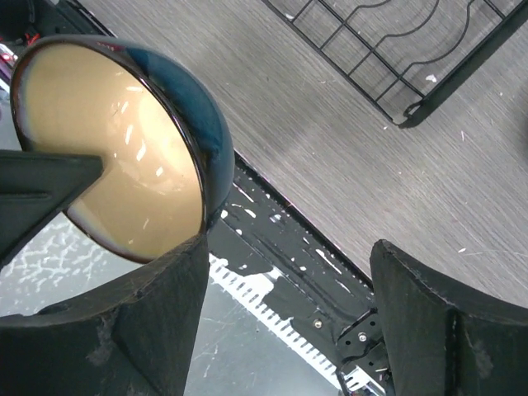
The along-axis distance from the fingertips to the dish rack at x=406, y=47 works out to 249 millimeters.
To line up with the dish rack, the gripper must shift right.
